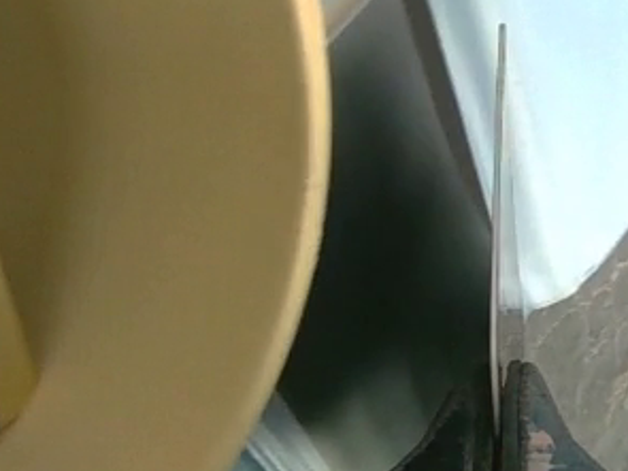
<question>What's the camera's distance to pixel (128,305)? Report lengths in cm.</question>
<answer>Roughly 9 centimetres.</answer>
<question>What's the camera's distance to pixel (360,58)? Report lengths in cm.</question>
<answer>Roughly 13 centimetres.</answer>
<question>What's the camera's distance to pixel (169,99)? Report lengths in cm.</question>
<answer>Roughly 8 centimetres.</answer>
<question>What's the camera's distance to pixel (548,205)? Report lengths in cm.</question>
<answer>Roughly 17 centimetres.</answer>
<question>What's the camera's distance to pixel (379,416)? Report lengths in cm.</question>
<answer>Roughly 16 centimetres.</answer>
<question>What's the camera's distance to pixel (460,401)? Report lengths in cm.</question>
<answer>Roughly 12 centimetres.</answer>
